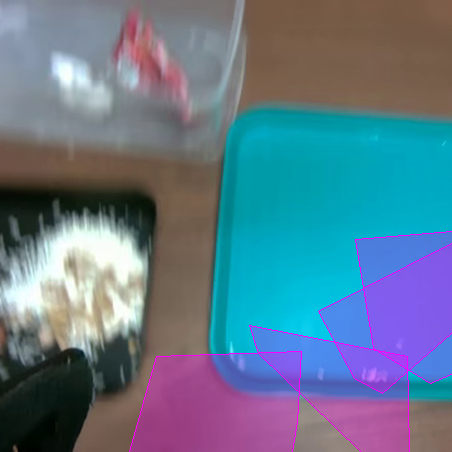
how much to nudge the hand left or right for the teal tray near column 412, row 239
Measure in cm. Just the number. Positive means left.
-13.4
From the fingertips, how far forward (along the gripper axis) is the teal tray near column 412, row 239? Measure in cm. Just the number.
31.8
